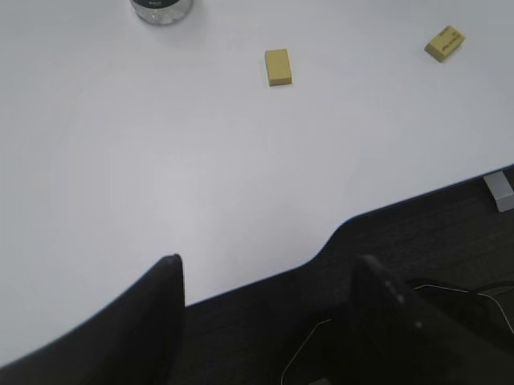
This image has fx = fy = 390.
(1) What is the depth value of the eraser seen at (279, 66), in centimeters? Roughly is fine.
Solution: 37cm
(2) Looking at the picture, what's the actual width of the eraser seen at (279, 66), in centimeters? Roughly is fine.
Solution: 2cm
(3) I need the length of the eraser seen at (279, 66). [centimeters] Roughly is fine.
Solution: 3cm
